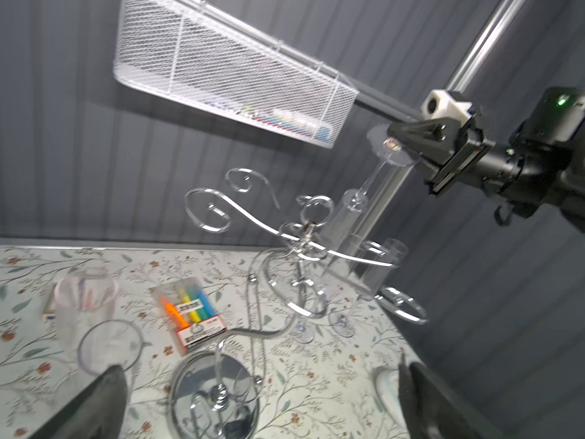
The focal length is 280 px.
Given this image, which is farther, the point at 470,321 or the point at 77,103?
the point at 470,321

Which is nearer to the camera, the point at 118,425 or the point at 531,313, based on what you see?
the point at 118,425

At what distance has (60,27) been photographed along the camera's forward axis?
371mm

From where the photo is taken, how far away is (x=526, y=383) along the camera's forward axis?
0.64m

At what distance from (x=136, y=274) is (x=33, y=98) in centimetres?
33.2

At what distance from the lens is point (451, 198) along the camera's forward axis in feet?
2.59

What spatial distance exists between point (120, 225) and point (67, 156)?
17.7 centimetres

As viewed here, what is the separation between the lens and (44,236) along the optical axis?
53.2 cm

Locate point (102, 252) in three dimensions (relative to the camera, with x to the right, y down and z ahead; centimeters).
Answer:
(-39.9, 6.5, 54.8)

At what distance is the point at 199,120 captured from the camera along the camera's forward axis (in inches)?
21.35

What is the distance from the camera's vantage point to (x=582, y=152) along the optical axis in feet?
1.12

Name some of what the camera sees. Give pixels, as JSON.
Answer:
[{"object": "clear wine glass", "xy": [361, 198]}]

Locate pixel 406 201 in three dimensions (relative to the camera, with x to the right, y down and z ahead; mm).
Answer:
(342, -51, 892)

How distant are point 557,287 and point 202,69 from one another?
30.16 inches

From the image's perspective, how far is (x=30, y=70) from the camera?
382 mm

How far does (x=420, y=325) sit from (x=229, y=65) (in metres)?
0.79

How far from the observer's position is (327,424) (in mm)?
502

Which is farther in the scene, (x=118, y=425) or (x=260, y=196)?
(x=260, y=196)
